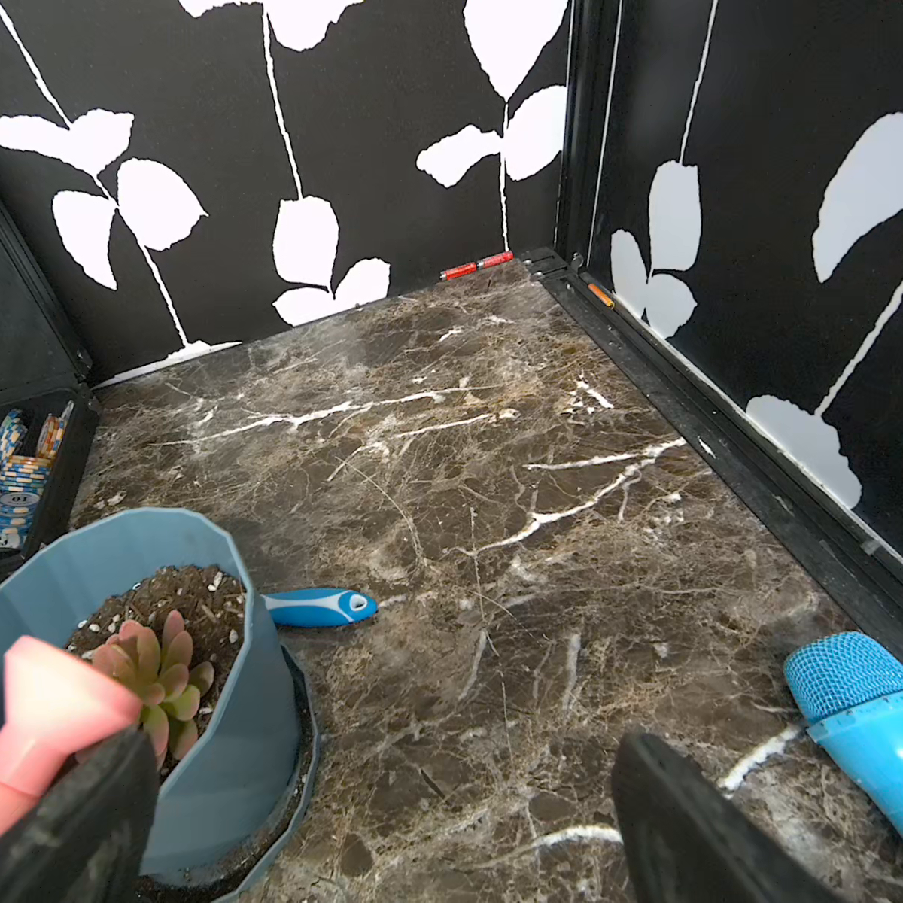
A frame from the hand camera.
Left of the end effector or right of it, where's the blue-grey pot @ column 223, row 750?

Pretty sure it's left.

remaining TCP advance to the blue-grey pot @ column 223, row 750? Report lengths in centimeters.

Close to 5.7 cm.

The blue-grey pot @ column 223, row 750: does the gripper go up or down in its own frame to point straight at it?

Move the gripper down.

